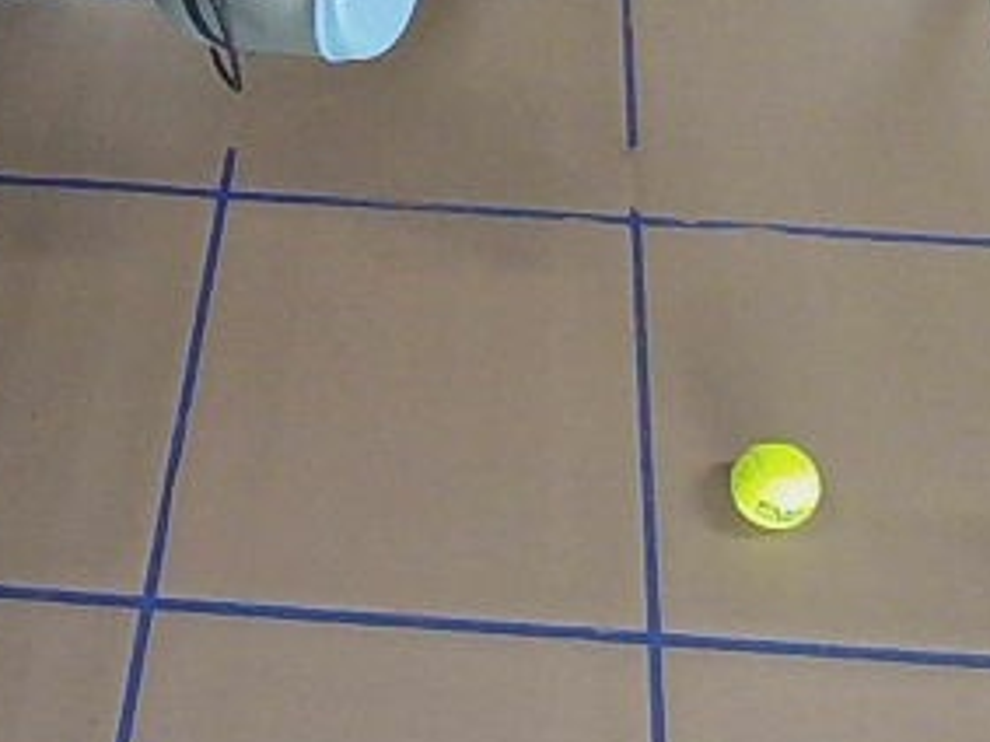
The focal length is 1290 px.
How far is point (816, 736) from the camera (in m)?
0.962
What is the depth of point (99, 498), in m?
1.071
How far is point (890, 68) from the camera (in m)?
1.348
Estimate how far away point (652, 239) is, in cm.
122.5
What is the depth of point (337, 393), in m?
1.125
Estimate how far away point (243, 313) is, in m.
1.178
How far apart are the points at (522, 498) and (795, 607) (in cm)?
22.9
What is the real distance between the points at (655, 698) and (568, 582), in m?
0.108
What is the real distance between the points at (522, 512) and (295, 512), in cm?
18.7
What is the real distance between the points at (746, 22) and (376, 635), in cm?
77.2
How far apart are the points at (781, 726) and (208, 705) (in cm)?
43.1
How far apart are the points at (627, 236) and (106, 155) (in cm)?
51.5
